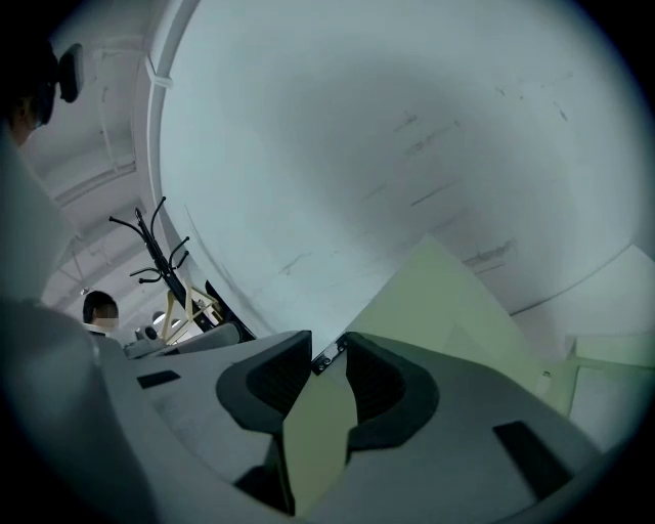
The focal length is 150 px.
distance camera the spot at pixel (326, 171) Maybe 221 millimeters.
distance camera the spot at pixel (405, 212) Maybe 196 millimeters.
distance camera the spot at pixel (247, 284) Maybe 598 millimeters.
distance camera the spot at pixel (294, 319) Maybe 530 millimeters.
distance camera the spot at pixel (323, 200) Maybe 248 millimeters.
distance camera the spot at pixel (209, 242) Maybe 623 millimeters.
